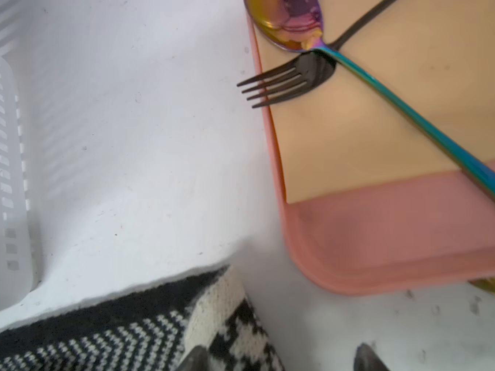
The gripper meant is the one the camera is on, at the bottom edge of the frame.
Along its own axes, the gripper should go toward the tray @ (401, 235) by 6.5 centimetres to the right and 2.2 centimetres up.
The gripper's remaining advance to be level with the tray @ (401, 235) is 5.0 centimetres.
